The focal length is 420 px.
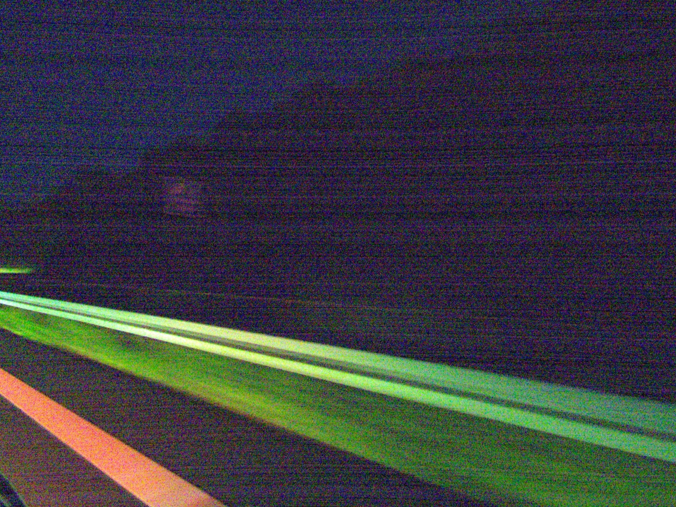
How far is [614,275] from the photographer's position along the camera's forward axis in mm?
22584

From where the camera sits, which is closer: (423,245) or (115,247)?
(423,245)

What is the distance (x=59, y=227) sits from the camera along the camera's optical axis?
74961 millimetres

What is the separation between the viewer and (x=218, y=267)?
3931cm

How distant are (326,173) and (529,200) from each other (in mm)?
15090

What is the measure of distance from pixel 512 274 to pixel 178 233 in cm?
3525

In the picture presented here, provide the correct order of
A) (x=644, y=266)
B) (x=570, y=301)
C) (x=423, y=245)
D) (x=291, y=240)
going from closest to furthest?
1. (x=570, y=301)
2. (x=644, y=266)
3. (x=423, y=245)
4. (x=291, y=240)

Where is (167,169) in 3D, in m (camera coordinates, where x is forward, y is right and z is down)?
(45.03, -18.68, -8.96)

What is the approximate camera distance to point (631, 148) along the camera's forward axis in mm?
22182

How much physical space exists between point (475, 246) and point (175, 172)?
3198cm

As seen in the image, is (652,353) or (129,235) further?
(129,235)

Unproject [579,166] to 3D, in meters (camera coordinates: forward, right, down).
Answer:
(25.63, 14.11, -4.98)

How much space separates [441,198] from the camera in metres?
28.1

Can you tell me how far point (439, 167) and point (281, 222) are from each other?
14.7 metres

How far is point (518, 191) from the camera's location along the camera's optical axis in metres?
24.9

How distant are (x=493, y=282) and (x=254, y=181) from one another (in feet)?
93.1

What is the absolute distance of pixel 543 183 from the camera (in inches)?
982

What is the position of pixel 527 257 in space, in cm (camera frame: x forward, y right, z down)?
(2543, 1105, 23)

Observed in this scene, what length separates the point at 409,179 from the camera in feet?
99.0

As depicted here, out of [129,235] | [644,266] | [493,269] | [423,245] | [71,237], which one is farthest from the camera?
[71,237]

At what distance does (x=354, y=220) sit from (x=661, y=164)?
2022 centimetres

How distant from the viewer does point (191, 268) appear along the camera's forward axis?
44476 mm

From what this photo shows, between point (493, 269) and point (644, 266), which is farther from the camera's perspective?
point (493, 269)
